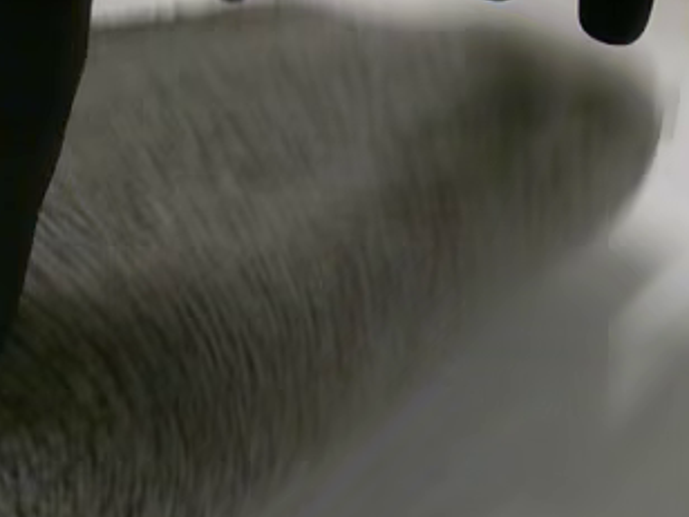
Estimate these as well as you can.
[INFO] viewer distance to pixel (450, 462) (mm): 179
[INFO] distance camera to pixel (654, 267) (mm): 256
[INFO] sensor-to-pixel (674, 426) distance (mm): 191
[INFO] pixel (553, 361) range from camera (mm): 212
[INFO] pixel (683, 68) vs pixel (450, 368) closest: pixel (450, 368)
